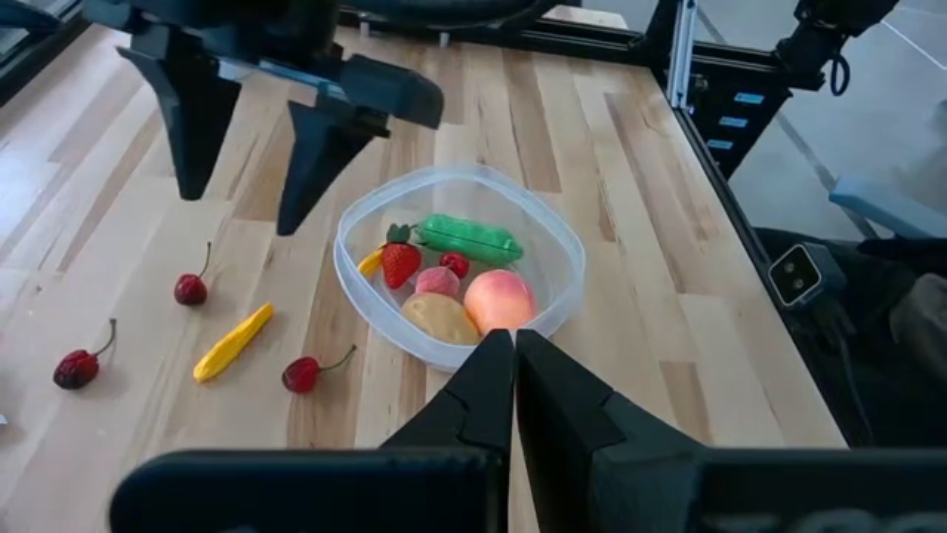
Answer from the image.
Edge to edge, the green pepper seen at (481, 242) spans 3.0 centimetres.
